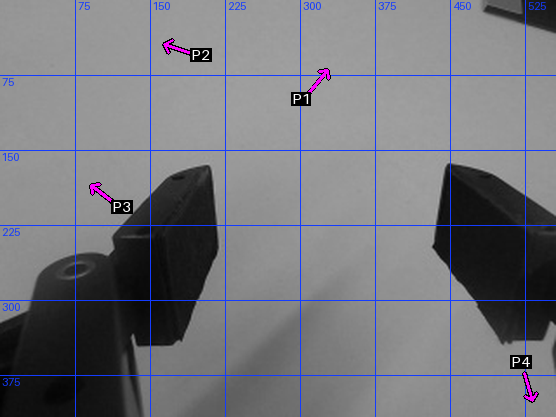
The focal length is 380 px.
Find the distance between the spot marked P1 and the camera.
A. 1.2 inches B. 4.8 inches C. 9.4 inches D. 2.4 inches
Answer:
C. 9.4 inches
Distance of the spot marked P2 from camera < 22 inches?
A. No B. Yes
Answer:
B. Yes
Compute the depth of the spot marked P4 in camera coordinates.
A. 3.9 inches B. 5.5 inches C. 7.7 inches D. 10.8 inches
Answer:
B. 5.5 inches
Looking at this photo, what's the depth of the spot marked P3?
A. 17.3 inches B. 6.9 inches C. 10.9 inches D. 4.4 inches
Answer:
B. 6.9 inches
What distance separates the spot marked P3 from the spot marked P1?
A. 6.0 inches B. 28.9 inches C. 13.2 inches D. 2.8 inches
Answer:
A. 6.0 inches
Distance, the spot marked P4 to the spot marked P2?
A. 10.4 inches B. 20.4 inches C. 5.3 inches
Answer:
A. 10.4 inches
